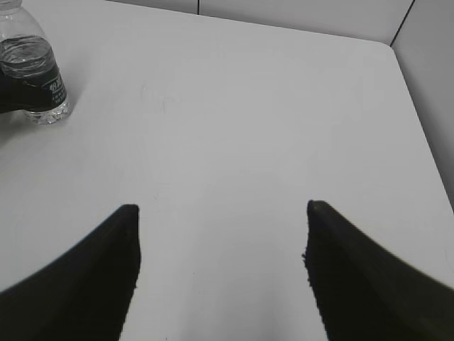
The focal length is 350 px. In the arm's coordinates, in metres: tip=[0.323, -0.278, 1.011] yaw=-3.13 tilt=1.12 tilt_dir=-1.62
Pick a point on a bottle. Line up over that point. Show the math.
Bottle: at (32, 71)
Spot straight below the gripper: below the image
Offset right in the image ≈ -0.195 m
Offset up in the image ≈ 0.280 m
Image right, in the arm's axes = (cos(yaw), sin(yaw)) = (cos(-3.13), sin(-3.13)) = (-1.000, -0.012)
Image up, in the arm's axes = (-sin(yaw), cos(yaw)) = (0.012, -1.000)
Move = offset right × image right + offset up × image up = -0.195 × (-1.000, -0.012) + 0.280 × (0.012, -1.000) = (0.198, -0.278) m
Target = tip + move = (0.323, -0.278) + (0.198, -0.278) = (0.521, -0.556) m
Length of the move = √(0.198² + (-0.278)²) = 0.341 m
Lined up before moving (within 0.02 m)? 0.341 ≥ 0.02, so no
